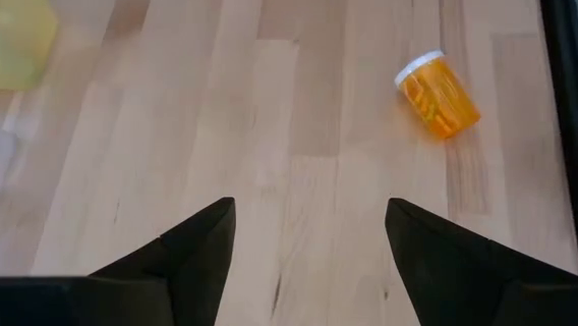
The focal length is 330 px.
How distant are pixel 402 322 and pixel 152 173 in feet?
0.849

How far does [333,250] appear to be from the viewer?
28.0 cm

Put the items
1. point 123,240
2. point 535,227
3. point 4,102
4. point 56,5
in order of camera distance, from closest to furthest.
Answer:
point 535,227 → point 123,240 → point 4,102 → point 56,5

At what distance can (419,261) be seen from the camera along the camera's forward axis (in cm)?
8.4

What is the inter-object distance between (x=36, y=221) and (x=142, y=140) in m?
0.132

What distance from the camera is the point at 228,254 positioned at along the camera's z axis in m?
0.100

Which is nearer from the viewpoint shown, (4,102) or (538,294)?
(538,294)

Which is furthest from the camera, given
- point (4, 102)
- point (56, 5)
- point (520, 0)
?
point (56, 5)

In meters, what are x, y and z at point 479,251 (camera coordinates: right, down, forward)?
(0.040, 0.019, 0.070)

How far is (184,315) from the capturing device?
6.8 cm

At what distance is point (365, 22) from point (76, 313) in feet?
1.202

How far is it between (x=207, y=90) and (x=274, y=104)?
75mm

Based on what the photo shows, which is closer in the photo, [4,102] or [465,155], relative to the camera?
[465,155]

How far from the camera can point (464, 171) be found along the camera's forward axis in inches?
11.34

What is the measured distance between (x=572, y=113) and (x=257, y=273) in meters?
0.302

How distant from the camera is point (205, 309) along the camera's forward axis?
80mm

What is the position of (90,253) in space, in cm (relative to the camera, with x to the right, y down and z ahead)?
(-18.8, 8.5, 30.3)

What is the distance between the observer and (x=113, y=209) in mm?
314

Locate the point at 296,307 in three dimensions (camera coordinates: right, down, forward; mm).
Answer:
(6, 118, 269)

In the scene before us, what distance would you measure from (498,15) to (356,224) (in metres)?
0.255

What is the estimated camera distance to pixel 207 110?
33.7 cm

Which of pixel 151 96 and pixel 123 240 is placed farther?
pixel 151 96

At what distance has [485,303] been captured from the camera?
0.062 m
